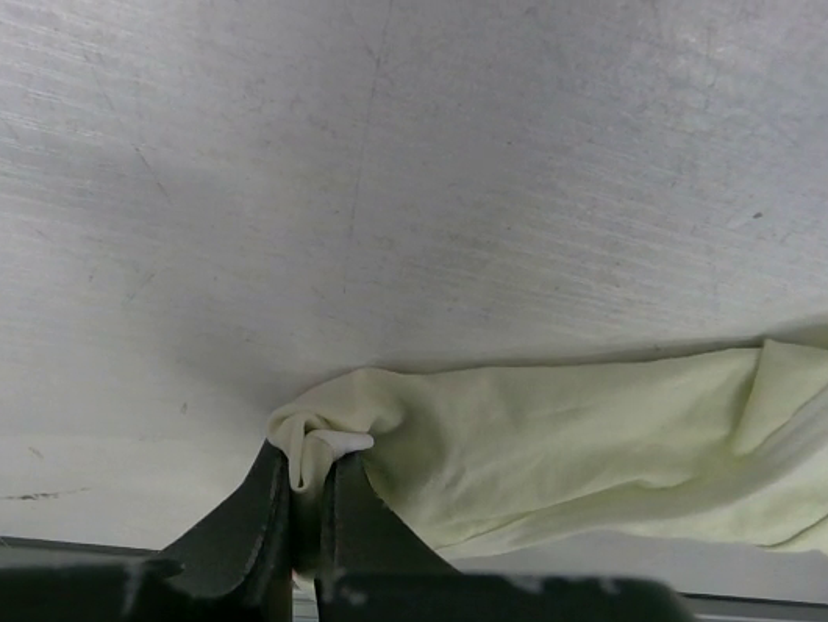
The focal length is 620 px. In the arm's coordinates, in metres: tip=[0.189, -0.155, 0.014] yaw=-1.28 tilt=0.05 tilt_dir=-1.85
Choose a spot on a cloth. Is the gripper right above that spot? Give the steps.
Cloth: pixel (717, 446)
Where the gripper would land: (321, 425)
Offset right in the image ≈ 0.094 m
Offset up in the image ≈ 0.004 m
Image right, in the arm's axes = (cos(yaw), sin(yaw)) = (cos(-1.28), sin(-1.28)) = (0.287, -0.958)
Image up, in the arm's axes = (-sin(yaw), cos(yaw)) = (0.958, 0.287)
Move = offset right × image right + offset up × image up = 0.094 × (0.287, -0.958) + 0.004 × (0.958, 0.287) = (0.031, -0.089) m
Target = tip + move = (0.189, -0.155) + (0.031, -0.089) = (0.220, -0.244) m
Distance to move = √(0.031² + (-0.089)²) = 0.094 m
Lined up (within 0.02 m)? 0.094 ≥ 0.02, so no
